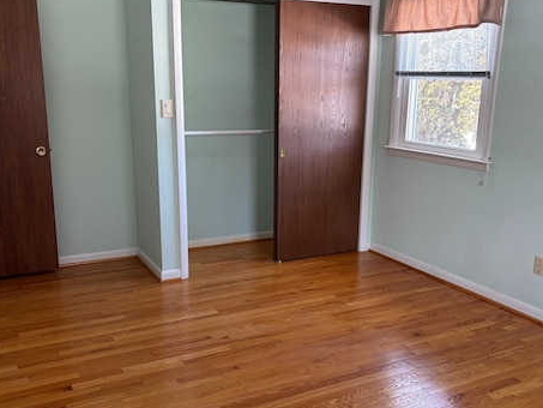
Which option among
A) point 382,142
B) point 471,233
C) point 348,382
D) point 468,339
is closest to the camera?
point 348,382

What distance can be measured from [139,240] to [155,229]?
547 mm

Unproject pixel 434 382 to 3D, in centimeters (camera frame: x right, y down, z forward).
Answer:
(80, 87, 264)

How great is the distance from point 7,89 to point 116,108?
80cm

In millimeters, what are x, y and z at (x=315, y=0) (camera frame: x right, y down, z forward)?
(334, -1523, 4156)

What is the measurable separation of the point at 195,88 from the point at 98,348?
248cm

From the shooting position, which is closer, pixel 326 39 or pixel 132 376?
pixel 132 376

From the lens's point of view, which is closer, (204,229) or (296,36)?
(296,36)

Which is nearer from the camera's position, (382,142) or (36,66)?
(36,66)

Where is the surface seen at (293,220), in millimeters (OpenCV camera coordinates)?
(176, 133, 4446)

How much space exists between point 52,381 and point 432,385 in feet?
6.05

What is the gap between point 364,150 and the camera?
461 centimetres

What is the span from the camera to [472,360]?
2.86 m

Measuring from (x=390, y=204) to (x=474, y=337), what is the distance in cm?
162

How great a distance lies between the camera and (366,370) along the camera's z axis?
2.76 metres

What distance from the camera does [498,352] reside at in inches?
116

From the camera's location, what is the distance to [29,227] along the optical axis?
4.01 m

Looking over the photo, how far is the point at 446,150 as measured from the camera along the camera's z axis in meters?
3.92

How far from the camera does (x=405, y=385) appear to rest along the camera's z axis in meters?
2.61

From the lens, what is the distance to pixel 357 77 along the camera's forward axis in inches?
175

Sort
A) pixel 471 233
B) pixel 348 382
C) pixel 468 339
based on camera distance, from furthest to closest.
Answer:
pixel 471 233
pixel 468 339
pixel 348 382

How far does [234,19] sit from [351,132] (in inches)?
54.7

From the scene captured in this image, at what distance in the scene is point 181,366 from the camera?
9.11 feet
